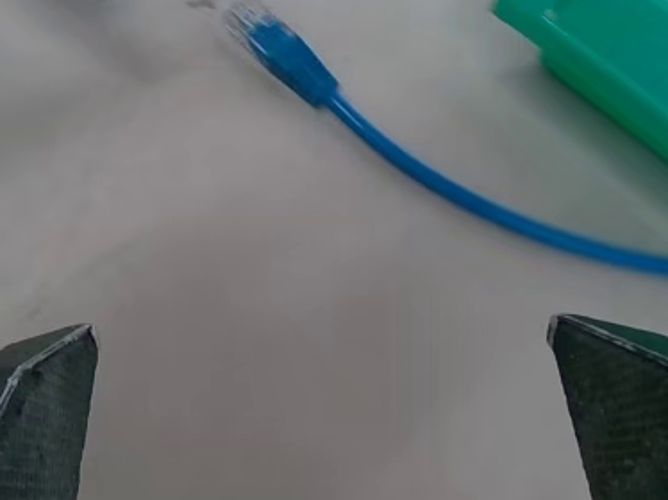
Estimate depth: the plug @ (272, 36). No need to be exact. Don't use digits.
Twenty-one centimetres.
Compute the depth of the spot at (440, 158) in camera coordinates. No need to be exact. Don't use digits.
Twenty centimetres.
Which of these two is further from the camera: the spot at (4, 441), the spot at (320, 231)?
The spot at (320, 231).
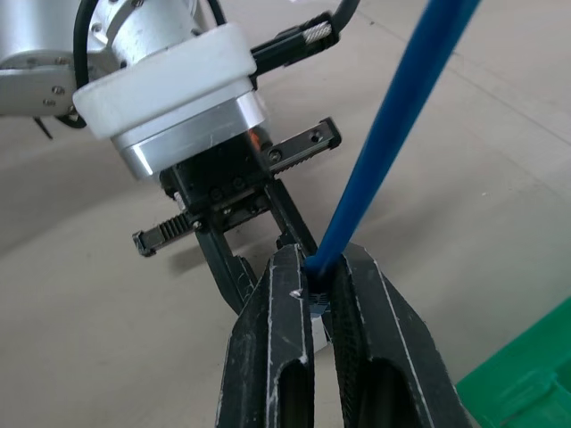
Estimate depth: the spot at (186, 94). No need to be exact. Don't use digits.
Ten centimetres.
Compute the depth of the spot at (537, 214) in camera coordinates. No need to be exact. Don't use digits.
Eighteen centimetres.
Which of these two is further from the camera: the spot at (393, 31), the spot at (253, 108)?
The spot at (393, 31).
